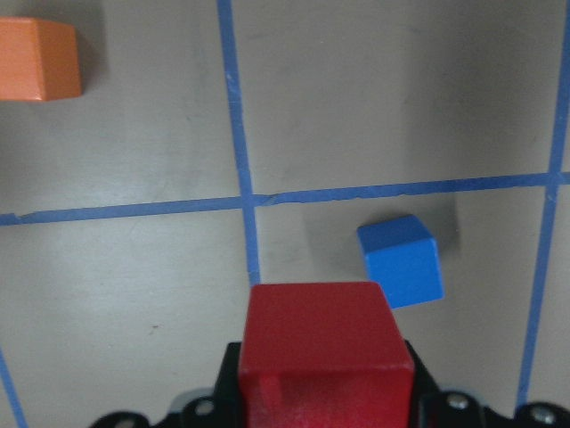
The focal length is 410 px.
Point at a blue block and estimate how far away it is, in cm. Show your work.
Position in the image: (398, 247)
Edge pixels: (393, 220), (412, 304)
Span in the image = √((412 − 393)² + (304 − 220)²) = 86 px
Physical span ≈ 6.6 cm
Distance = focal length × physical span / span in the image = 410 × 6.6 / 86 = 31.5 cm
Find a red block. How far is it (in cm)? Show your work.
Position in the image: (325, 361)
Edge pixels: (240, 355), (409, 355)
Span in the image = 409 − 240 = 169 px
Physical span ≈ 4.9 cm
Distance = focal length × physical span / span in the image = 410 × 4.9 / 169 = 11.9 cm
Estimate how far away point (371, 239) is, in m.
0.309
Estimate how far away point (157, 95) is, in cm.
30.5
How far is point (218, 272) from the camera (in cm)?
35.0
